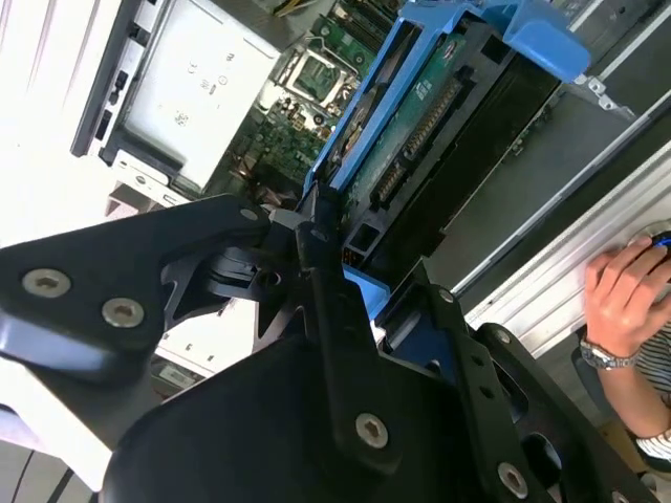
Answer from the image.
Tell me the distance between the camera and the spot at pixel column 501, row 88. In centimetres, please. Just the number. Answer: 11.0
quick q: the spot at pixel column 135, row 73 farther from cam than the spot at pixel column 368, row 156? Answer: yep
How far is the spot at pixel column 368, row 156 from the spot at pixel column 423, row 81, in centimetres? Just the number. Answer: 3.2
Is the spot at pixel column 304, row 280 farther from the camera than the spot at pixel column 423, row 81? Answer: nope
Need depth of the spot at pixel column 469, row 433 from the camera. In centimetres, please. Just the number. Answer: 7.8
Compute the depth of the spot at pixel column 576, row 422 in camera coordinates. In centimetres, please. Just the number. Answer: 9.8
